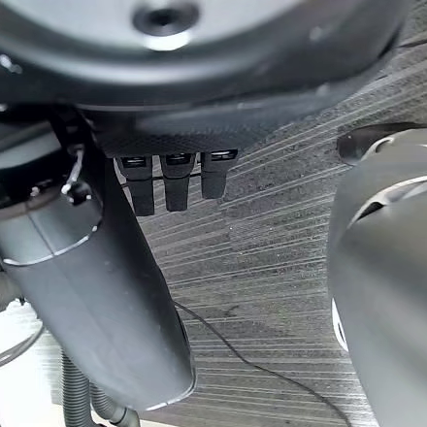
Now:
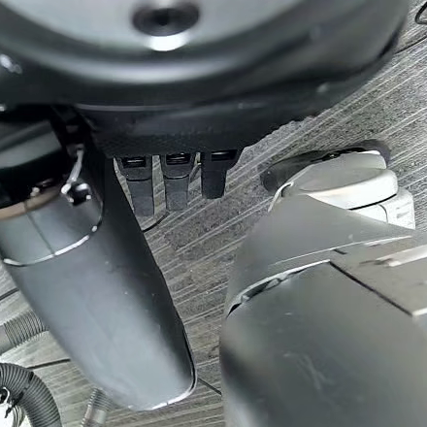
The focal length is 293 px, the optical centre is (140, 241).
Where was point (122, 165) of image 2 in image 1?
on the gripper
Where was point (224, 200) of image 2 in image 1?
[288, 159]
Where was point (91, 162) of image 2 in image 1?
on the gripper
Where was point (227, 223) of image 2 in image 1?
[284, 185]
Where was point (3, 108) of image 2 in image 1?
on the gripper
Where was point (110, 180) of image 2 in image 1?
on the gripper
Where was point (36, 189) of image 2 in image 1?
on the gripper
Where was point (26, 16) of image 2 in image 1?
on the gripper
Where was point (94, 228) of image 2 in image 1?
on the gripper
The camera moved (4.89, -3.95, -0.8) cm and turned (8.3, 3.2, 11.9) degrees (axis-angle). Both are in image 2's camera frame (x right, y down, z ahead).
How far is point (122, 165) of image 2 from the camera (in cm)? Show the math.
Match in image 1: it moves with the camera, so can't triangulate
Estimated depth ~ 13.1 cm
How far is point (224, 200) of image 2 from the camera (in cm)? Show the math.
Match in image 1: (288, 159)
Lens distortion: small
Without the rotation = (288, 159) rotated by (-8.3, -3.2, -11.9) degrees = (249, 179)
Shift in x = 249 - 224 = 25 px
Pixels from centre = 249 - 140 = 109 px
Depth = (focal length * move right - pixels from centre * move ahead) / shift = (293 * 4.89 - 109 * (-0.8)) / 25 = (1432.77 - (-87.2)) / 25 = 1519.97 / 25 = 60.8 cm
